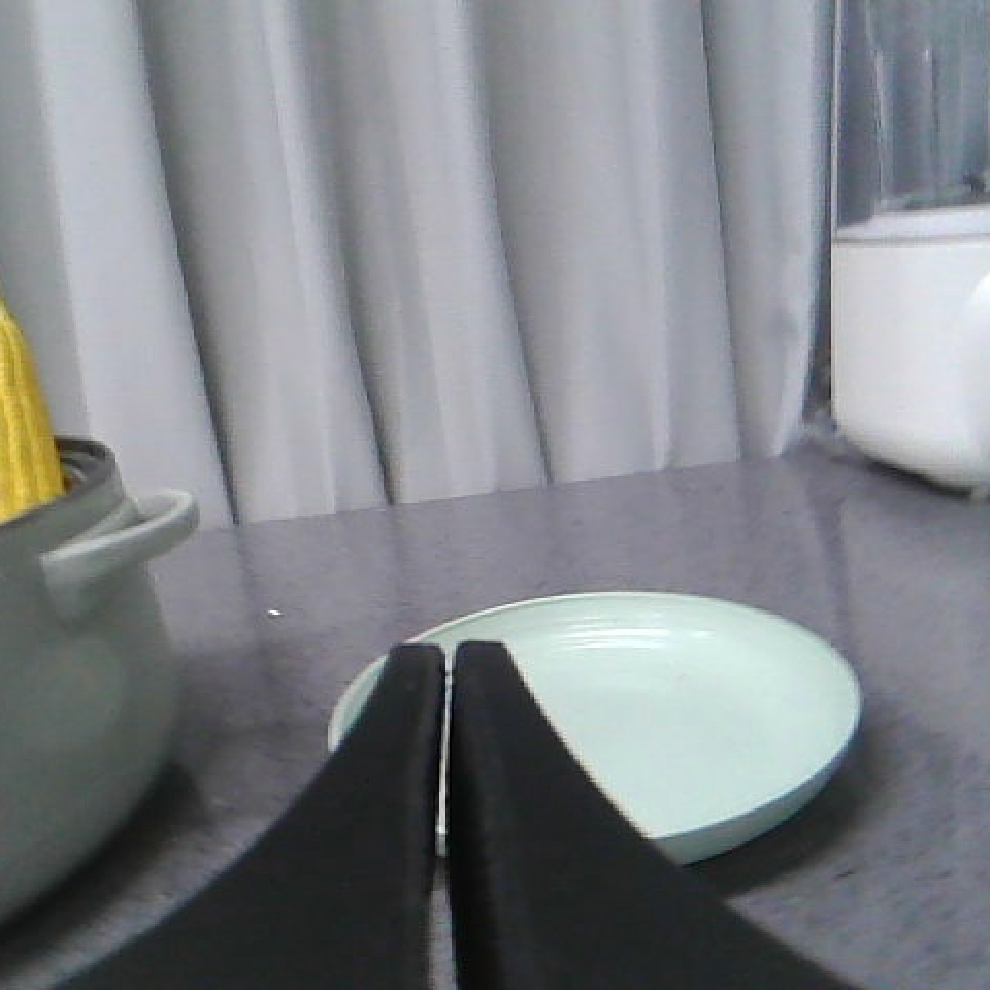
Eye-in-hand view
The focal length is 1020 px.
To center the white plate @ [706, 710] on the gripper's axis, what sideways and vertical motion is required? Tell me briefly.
Move 10.4 centimetres to the right and 16.6 centimetres down.
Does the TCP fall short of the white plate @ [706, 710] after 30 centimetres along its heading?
Nope.
